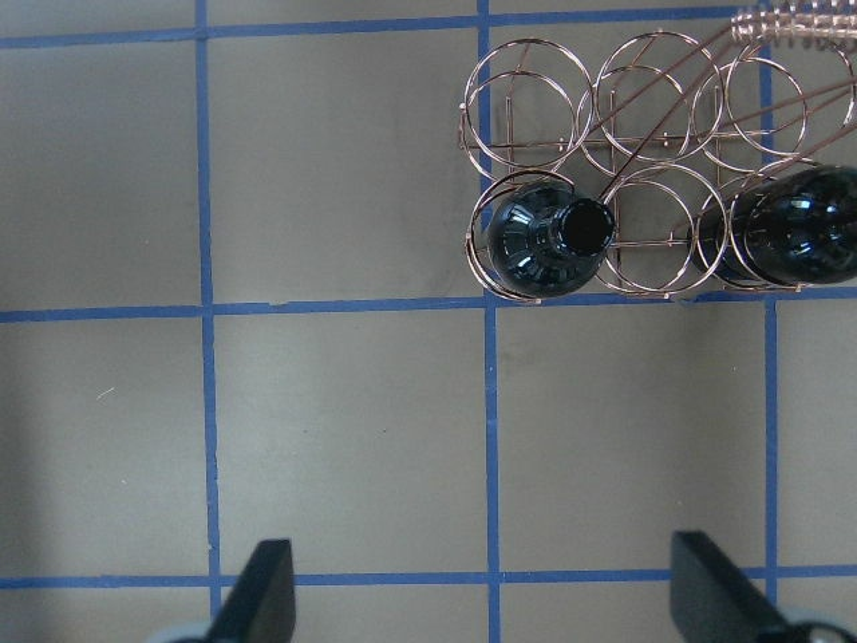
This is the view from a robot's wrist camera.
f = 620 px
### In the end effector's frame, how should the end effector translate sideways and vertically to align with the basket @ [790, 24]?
11.0 cm to the right, then 15.5 cm up

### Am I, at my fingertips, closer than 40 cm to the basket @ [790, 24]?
yes

